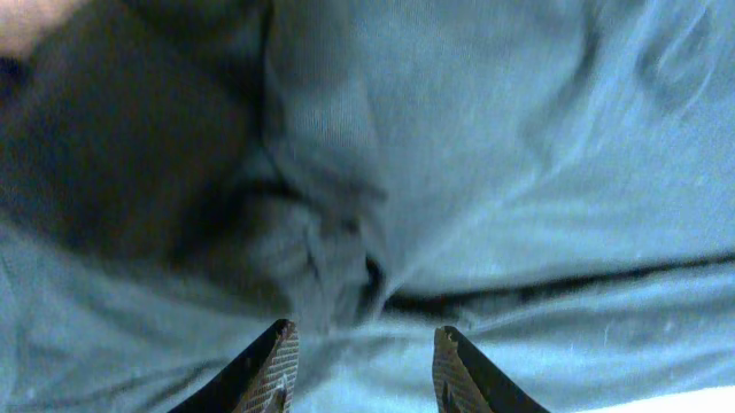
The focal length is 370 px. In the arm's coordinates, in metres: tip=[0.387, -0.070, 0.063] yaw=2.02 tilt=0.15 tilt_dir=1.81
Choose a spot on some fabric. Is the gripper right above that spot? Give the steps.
Fabric: at (353, 166)
Spot straight below the gripper: (342, 210)
Error right in the image ≈ 0.005 m
Error up in the image ≈ 0.019 m
Image right, in the arm's axes = (cos(yaw), sin(yaw)) = (cos(2.02), sin(2.02)) = (-0.434, 0.901)
Image up, in the arm's axes = (-sin(yaw), cos(yaw)) = (-0.901, -0.434)
Move = error right * image right + error up * image up = 0.005 * (-0.434, 0.901) + 0.019 * (-0.901, -0.434) = (-0.019, -0.004) m
New position = tip + move = (0.387, -0.070) + (-0.019, -0.004) = (0.368, -0.074) m
Distance to move = sqrt((-0.019)^2 + (-0.004)^2) = 0.019 m
Lined up (within 0.02 m)? 0.019 < 0.02, so yes
